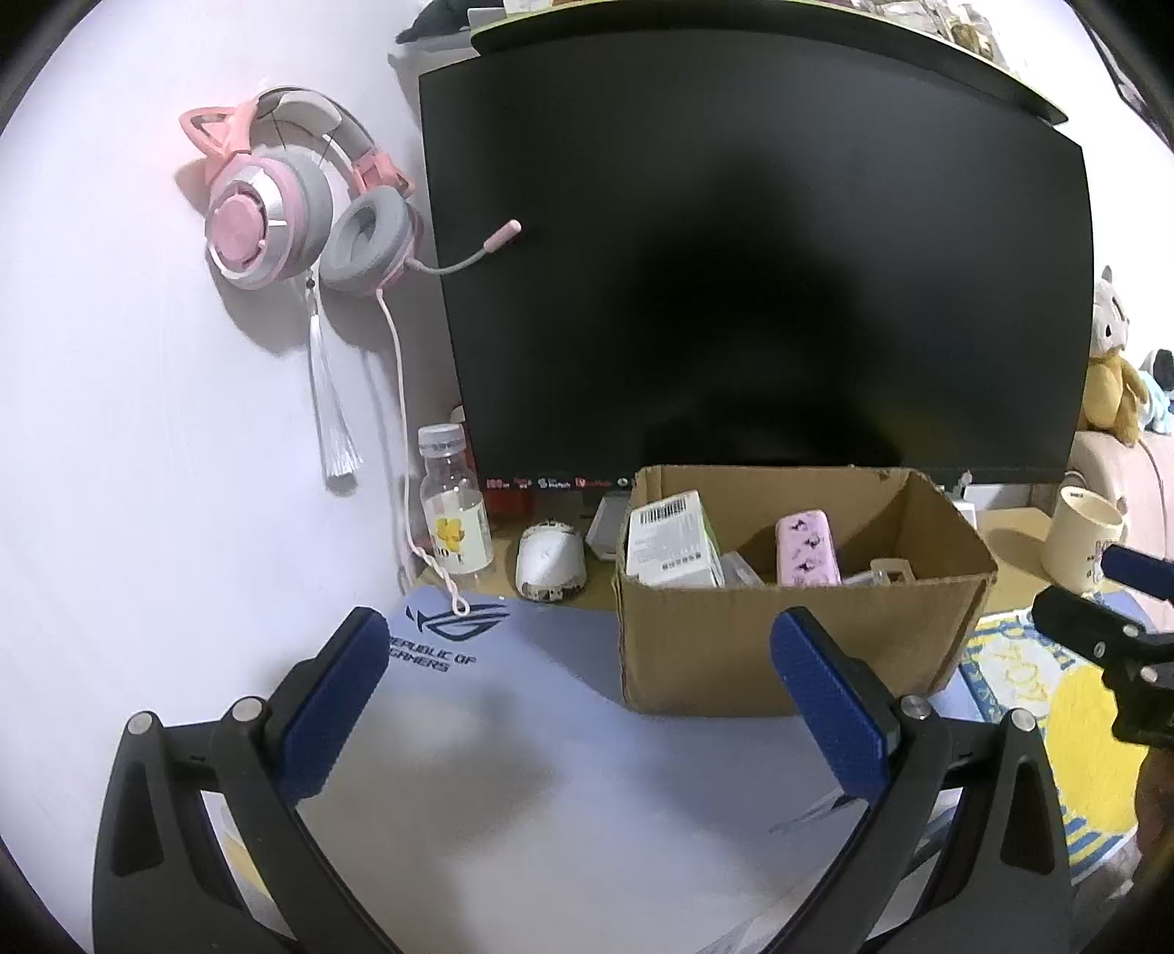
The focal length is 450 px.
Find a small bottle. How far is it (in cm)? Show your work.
Location: (450, 494)
Edges: (424, 513), (483, 499)
Size in the image = √((483 − 424)² + (513 − 499)²) = 61 px
Actual size ≈ 5.4 cm
Depth = focal length × actual size / size in the image = 450 × 5.4 / 61 = 39.8 cm
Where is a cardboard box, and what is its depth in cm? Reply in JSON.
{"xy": [695, 654], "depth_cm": 22.0}
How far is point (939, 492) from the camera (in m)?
0.251
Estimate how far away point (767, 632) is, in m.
0.204
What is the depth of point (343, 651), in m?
0.080
